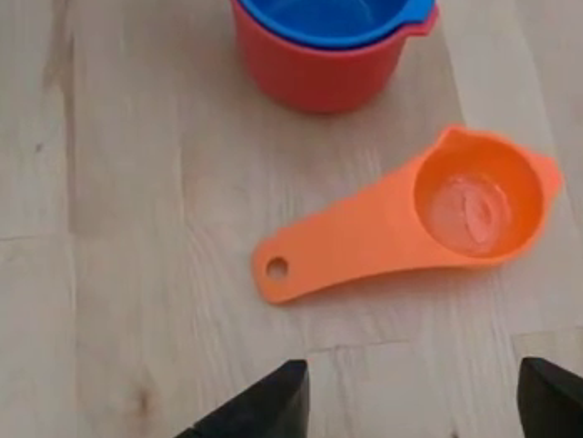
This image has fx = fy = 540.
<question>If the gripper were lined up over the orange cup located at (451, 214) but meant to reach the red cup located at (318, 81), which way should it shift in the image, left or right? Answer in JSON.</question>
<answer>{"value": "left"}</answer>
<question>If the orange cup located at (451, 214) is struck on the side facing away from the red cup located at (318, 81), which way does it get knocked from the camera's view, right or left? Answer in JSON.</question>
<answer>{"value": "left"}</answer>
